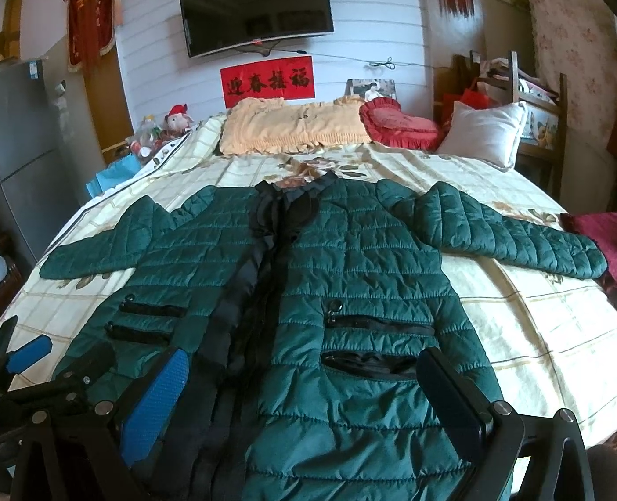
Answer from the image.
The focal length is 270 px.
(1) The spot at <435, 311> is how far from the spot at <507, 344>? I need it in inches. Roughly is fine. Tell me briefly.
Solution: 4 inches
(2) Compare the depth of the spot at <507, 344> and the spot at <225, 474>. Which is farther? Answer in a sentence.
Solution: The spot at <507, 344> is the more distant one.
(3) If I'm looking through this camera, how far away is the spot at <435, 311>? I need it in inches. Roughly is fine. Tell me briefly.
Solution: Around 10 inches.
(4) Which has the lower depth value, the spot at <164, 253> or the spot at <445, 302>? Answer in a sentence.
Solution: The spot at <445, 302> is closer to the camera.
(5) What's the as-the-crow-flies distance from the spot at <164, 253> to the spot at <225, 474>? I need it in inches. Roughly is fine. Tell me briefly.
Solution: Around 13 inches, point to point.
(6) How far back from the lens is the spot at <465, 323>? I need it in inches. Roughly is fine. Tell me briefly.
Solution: Looks like 9 inches.
